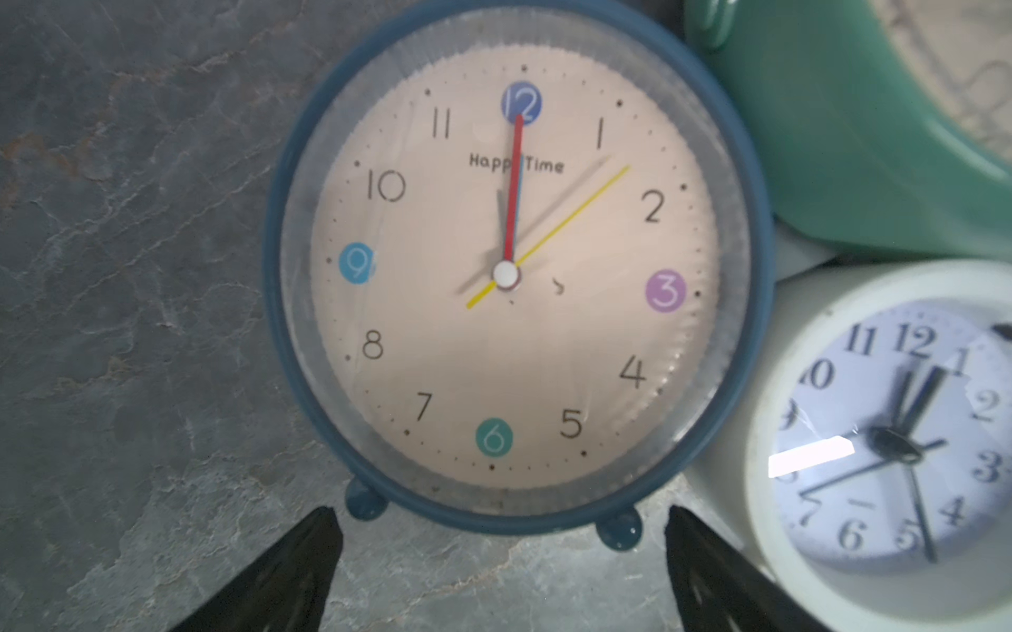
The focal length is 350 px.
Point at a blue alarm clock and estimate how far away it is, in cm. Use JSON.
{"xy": [518, 235], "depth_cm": 9.4}
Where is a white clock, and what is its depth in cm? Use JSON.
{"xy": [852, 470], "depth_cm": 9.1}
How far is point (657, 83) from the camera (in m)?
0.083
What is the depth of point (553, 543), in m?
0.128
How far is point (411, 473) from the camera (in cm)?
9.7
